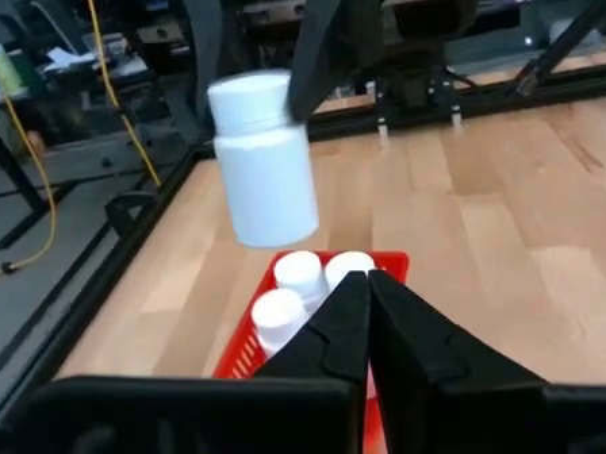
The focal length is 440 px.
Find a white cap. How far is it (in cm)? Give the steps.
Location: (342, 260)
Endpoints: (326, 277), (368, 255)
Size in the image = √((368 - 326)² + (277 - 255)²) = 47 px
Actual size ≈ 3.6 cm
Depth = focal length × actual size / size in the image = 440 × 3.6 / 47 = 33.7 cm
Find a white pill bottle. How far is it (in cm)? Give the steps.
Location: (261, 143)
Endpoints: (221, 168), (309, 150)
Size in the image = √((309 - 221)² + (168 - 150)²) = 90 px
Actual size ≈ 3.8 cm
Depth = focal length × actual size / size in the image = 440 × 3.8 / 90 = 18.6 cm
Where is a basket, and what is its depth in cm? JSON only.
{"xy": [244, 357], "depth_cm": 31.3}
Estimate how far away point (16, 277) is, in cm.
227.3
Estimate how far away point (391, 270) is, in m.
0.346
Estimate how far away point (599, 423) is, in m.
0.035
